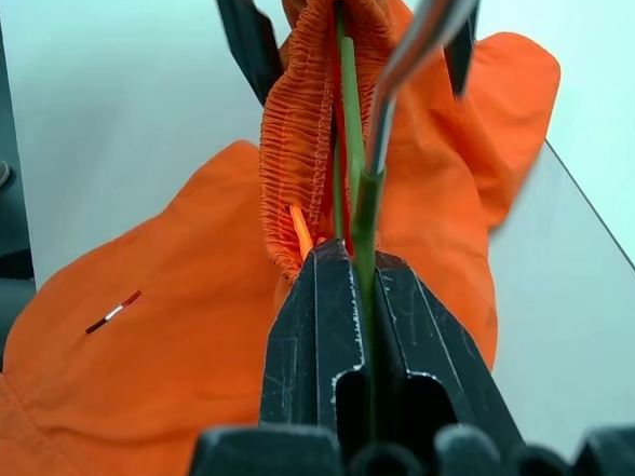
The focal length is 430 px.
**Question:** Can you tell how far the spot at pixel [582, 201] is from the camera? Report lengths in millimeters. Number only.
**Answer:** 321

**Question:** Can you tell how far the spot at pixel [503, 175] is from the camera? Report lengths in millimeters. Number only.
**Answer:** 281

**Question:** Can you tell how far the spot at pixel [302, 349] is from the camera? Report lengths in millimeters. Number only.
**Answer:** 63

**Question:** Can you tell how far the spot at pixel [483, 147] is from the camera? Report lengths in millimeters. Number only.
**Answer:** 277

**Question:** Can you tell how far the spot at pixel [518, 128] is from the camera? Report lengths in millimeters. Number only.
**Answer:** 303

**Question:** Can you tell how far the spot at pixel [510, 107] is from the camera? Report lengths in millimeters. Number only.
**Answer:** 307

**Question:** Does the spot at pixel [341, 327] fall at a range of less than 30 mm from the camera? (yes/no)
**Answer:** No

